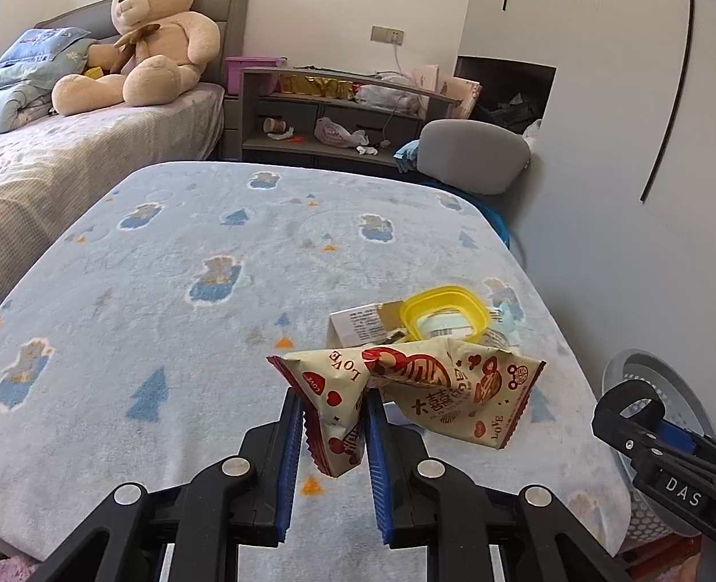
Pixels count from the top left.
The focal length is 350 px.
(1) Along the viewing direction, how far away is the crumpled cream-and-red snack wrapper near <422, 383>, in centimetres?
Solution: Estimated at 11.8 centimetres.
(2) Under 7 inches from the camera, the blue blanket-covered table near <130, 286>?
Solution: No
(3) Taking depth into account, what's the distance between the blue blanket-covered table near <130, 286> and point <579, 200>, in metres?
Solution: They're about 0.949 metres apart.
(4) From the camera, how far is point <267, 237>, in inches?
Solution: The camera is 17.0 inches from point <267, 237>.
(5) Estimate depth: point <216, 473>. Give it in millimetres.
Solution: I'd estimate 68 millimetres.
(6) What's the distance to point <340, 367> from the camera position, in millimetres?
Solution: It's roughly 107 millimetres from the lens.
